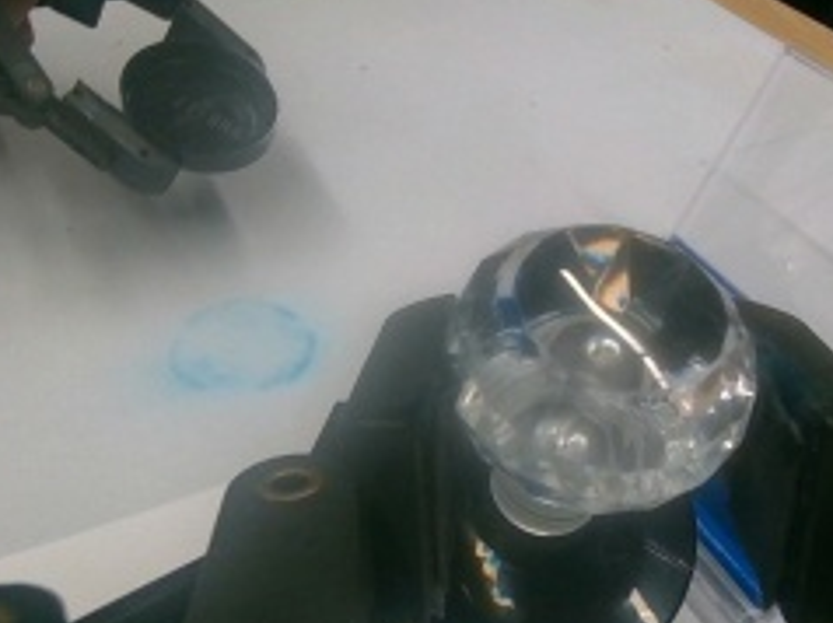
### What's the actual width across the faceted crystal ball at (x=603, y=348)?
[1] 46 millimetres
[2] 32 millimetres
[2] 32 millimetres

